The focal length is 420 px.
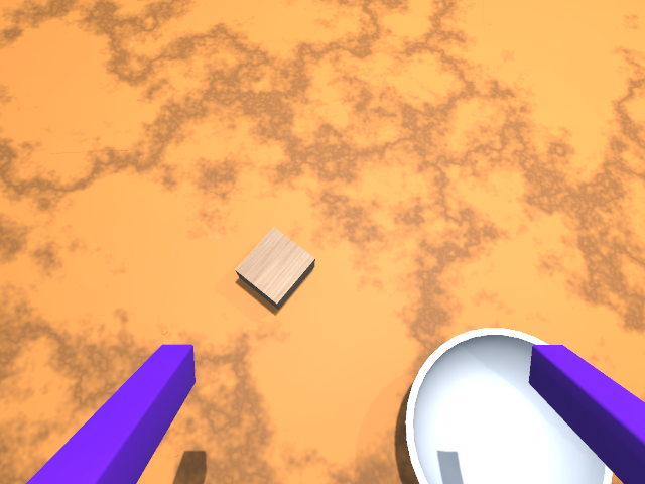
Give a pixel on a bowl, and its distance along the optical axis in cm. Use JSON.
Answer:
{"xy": [491, 418], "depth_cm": 19.3}

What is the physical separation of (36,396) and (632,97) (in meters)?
0.376

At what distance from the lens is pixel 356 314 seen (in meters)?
0.212

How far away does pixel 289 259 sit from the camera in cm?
20.6

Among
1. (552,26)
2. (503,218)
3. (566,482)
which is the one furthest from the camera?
(552,26)

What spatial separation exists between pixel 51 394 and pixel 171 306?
2.54 inches

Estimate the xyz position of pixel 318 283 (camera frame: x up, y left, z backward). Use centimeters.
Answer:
(-2.2, 0.2, -21.7)

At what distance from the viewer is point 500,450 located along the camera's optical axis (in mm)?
188

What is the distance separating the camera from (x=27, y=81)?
0.836 ft

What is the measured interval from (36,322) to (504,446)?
0.748ft

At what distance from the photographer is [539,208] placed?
23.7 cm

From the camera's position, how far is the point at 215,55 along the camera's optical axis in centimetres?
26.7

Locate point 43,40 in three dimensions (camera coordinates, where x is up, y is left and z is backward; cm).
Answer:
(12.8, 17.7, -26.6)

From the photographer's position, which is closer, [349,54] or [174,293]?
[174,293]

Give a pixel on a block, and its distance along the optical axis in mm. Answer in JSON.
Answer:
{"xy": [275, 267], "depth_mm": 204}

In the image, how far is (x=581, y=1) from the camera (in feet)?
0.975

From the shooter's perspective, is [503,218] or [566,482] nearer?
[566,482]

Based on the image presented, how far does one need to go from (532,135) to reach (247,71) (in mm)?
180

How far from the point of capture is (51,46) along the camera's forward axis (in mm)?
265
